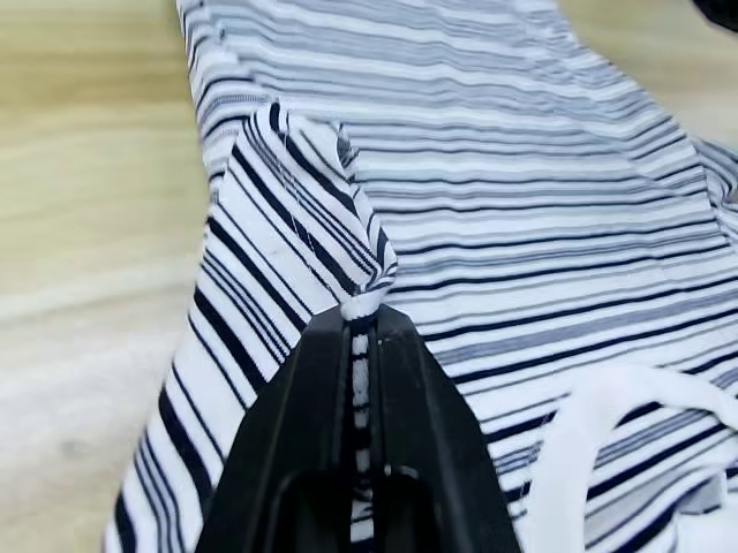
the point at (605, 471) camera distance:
5in
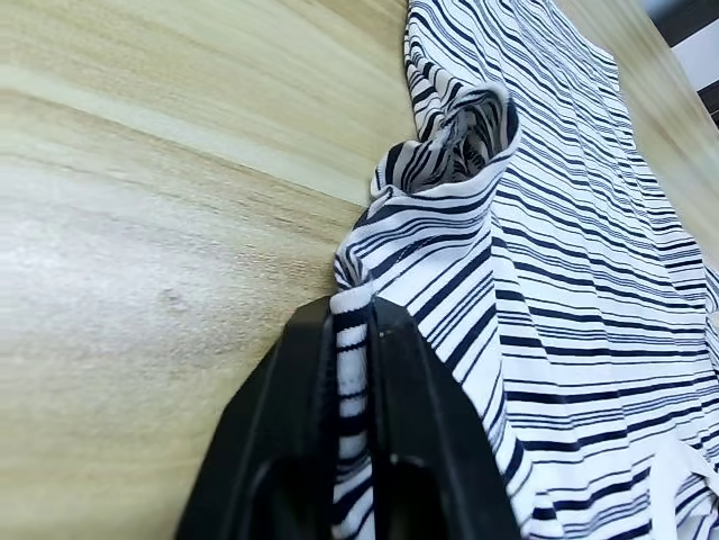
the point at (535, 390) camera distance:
5in
